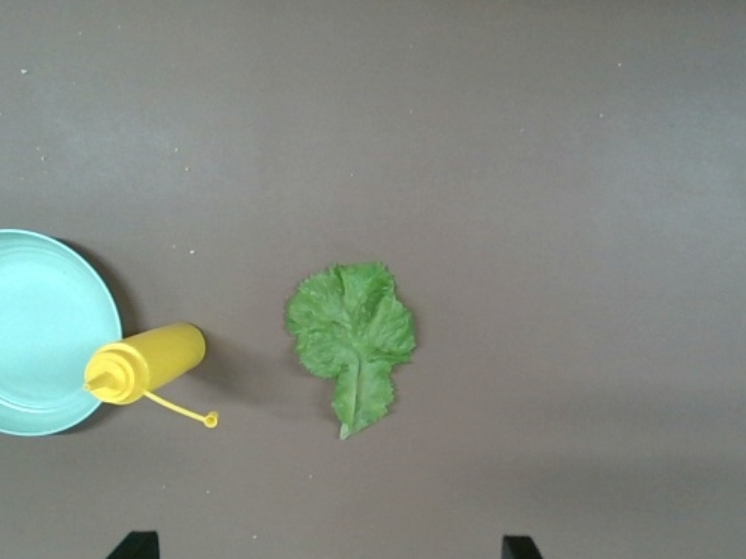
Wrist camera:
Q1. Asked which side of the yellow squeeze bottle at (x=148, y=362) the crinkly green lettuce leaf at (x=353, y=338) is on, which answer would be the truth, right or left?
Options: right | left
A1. right

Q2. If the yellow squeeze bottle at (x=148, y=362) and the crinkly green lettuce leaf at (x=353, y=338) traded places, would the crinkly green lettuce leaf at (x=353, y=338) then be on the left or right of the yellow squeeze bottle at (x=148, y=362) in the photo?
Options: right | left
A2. left

